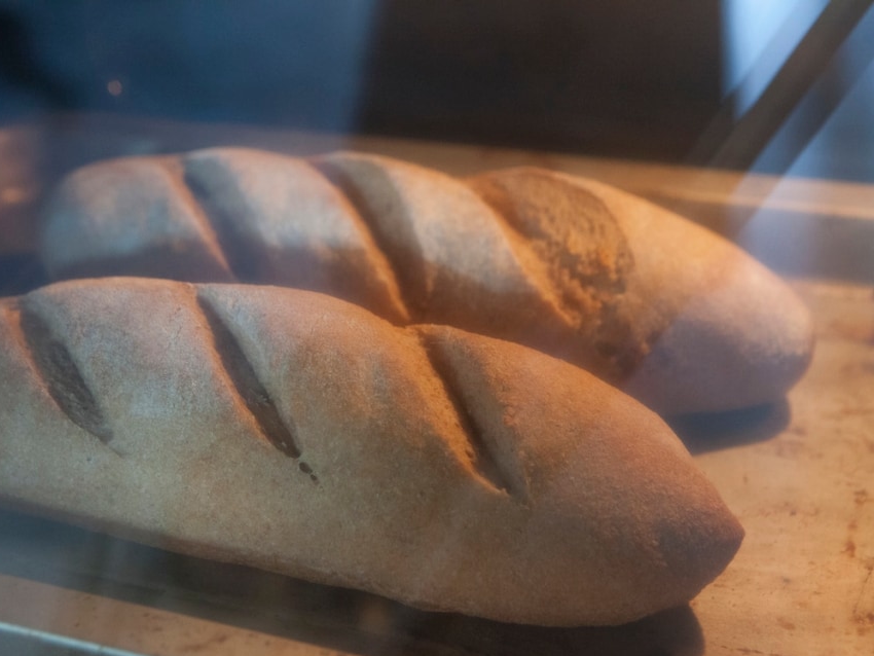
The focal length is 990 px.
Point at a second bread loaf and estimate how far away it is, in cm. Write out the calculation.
Pixel: (456, 259)
Endpoints: (61, 185), (809, 327)
Size in pixels = √((809 − 61)² + (327 − 185)²) = 761 px
Actual size ≈ 27.2 cm
Depth = focal length × actual size ÷ size in pixels = 990 × 27.2 ÷ 761 = 35.4 cm
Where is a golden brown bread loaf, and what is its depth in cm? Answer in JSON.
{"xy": [314, 448], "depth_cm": 27.7}
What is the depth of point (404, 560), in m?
0.276
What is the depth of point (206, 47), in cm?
47.1
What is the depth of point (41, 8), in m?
0.449
